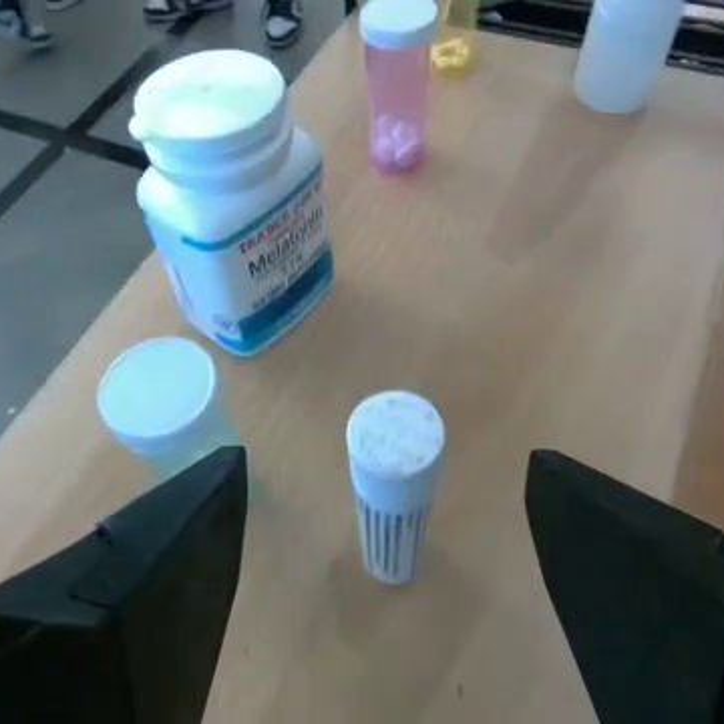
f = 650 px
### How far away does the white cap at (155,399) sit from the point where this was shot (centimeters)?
~14.3 centimeters

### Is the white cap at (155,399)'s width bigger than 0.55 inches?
Yes

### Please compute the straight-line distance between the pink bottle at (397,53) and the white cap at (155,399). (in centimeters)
~15.8 centimeters

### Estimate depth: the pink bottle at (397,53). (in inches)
~9.0 inches

